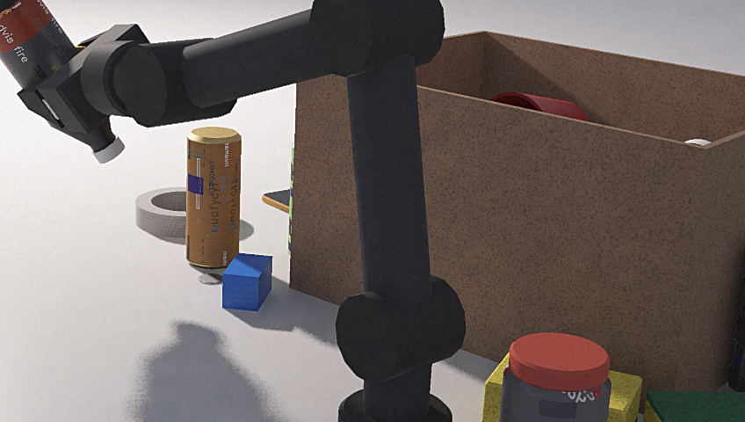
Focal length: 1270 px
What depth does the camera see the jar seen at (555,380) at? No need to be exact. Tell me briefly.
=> In camera coordinates, the jar seen at (555,380) has a depth of 3 ft.
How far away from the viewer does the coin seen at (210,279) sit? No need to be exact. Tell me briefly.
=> From the lens, the coin seen at (210,279) is about 4 ft away.
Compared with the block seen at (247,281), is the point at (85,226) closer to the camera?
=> No
